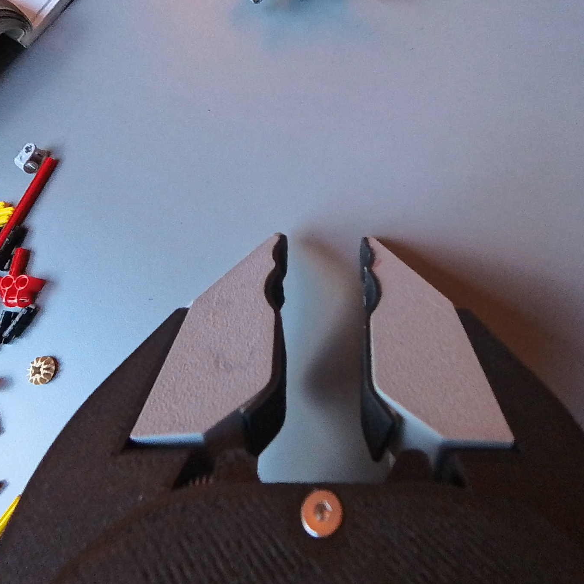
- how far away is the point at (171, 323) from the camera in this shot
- Depth: 93 mm.
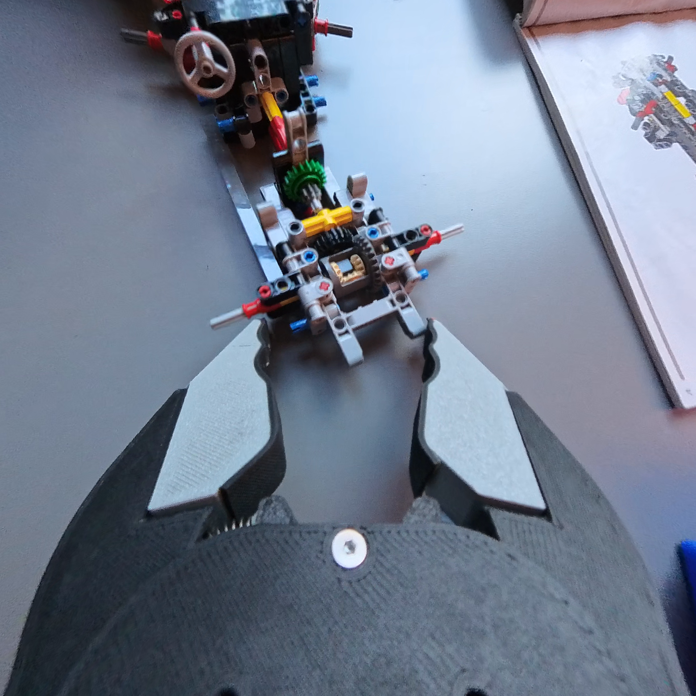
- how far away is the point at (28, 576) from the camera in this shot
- Depth: 123 mm.
